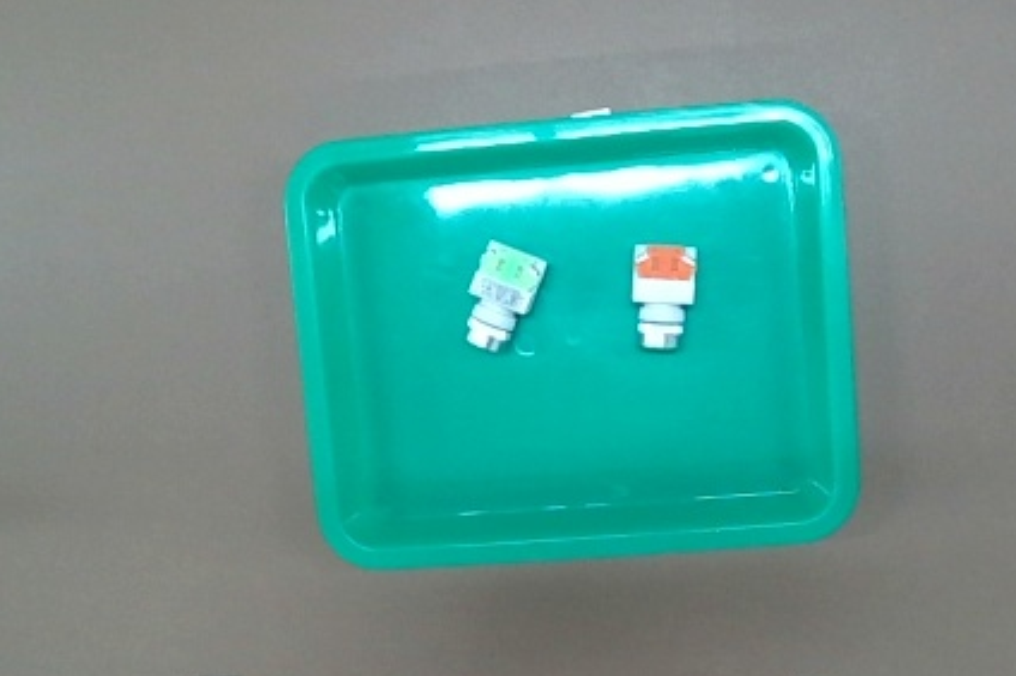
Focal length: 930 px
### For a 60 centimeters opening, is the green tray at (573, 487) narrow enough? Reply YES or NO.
YES

